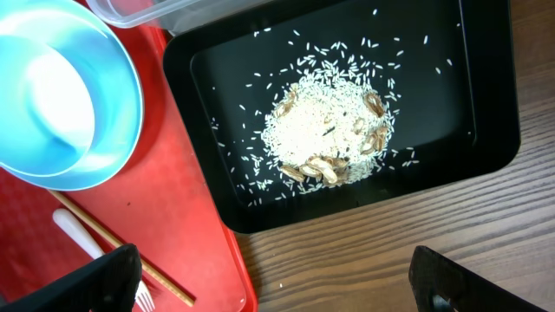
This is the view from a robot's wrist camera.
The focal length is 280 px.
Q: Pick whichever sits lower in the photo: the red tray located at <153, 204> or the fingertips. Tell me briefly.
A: In the photo, the fingertips appear lower than the red tray located at <153, 204>.
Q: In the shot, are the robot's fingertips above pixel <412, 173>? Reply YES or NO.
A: NO.
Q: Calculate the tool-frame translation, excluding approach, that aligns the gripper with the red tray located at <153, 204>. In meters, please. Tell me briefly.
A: Move 0.135 metres left and 0.106 metres down.
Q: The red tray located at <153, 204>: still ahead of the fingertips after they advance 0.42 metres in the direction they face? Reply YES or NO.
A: NO
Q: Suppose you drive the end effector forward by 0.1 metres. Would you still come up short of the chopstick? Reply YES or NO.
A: YES
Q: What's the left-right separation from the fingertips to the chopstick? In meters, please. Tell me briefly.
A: It's 0.216 metres left.
